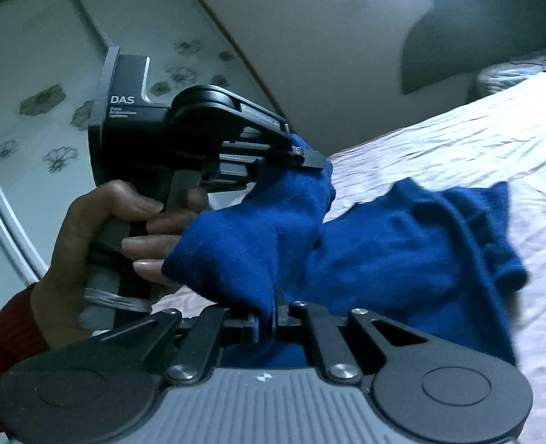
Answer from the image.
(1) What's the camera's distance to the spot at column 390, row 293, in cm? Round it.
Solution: Around 20 centimetres.
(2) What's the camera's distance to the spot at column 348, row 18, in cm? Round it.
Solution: Around 114 centimetres.
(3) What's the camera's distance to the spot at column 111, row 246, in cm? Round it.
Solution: Around 15 centimetres.
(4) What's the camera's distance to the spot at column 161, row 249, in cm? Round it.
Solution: Around 16 centimetres.
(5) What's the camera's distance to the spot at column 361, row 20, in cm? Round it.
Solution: Around 111 centimetres.
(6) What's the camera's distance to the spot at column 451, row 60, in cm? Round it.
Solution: Around 98 centimetres.
